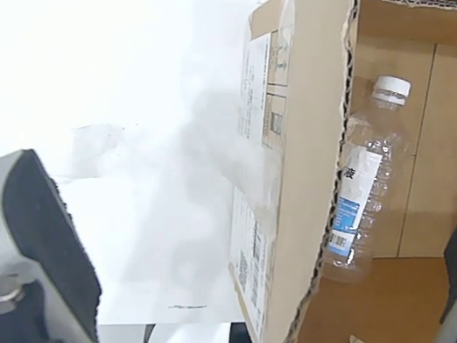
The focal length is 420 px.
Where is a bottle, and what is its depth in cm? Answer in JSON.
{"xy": [376, 140], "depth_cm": 35.1}
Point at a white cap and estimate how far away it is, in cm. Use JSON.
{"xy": [391, 89], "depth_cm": 35.3}
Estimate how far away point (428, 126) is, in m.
0.420
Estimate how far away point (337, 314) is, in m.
0.322
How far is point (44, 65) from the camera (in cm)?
33.4
